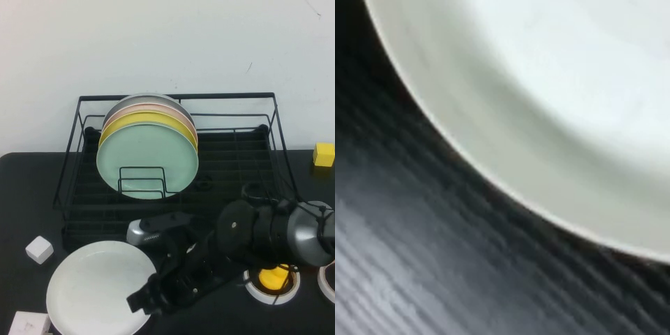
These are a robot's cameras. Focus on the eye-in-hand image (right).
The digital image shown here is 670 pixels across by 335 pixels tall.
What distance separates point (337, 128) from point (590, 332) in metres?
0.09

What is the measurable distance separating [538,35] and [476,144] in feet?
0.11

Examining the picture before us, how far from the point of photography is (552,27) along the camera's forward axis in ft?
0.78

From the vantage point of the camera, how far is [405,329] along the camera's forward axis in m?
0.26

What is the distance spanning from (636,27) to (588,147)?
31 millimetres

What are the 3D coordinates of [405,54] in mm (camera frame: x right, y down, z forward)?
(-24, -28, 236)

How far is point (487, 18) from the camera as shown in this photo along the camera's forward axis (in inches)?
9.52

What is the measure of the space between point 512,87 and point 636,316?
6.3 centimetres

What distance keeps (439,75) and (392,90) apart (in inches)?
1.12

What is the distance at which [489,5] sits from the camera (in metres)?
0.24

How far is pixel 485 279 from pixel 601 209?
0.04 meters

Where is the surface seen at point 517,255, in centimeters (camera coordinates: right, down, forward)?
(0.4, 2.2, 24.5)

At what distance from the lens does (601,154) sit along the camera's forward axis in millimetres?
228

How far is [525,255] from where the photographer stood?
0.802ft

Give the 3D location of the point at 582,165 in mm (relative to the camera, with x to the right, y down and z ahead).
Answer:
(19, -1, 227)

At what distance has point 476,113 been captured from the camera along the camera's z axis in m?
0.23

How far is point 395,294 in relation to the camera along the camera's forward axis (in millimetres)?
261

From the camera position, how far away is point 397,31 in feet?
0.78
